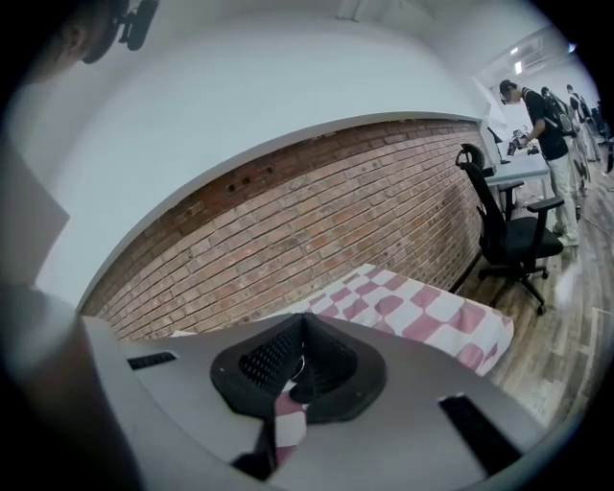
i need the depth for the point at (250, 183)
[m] 0.614
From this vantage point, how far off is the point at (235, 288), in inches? 24.8
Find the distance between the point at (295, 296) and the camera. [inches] 26.7
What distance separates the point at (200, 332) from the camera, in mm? 610
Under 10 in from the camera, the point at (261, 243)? No
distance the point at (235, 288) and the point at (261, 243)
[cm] 25.2
